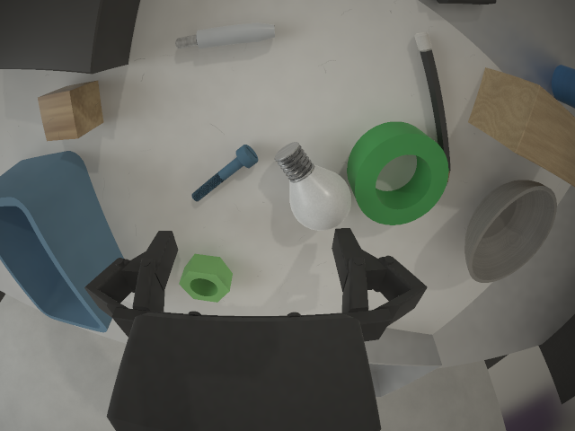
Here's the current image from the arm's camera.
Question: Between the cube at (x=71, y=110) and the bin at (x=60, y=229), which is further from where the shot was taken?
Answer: bin

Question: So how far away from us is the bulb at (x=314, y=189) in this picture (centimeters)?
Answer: 12.1

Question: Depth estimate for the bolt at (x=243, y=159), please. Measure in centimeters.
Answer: 12.7

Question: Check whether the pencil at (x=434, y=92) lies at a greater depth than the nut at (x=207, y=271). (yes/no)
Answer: no

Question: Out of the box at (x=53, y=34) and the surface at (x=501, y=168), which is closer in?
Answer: box at (x=53, y=34)

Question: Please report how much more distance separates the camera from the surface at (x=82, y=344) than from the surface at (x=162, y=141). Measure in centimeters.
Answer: 29.0

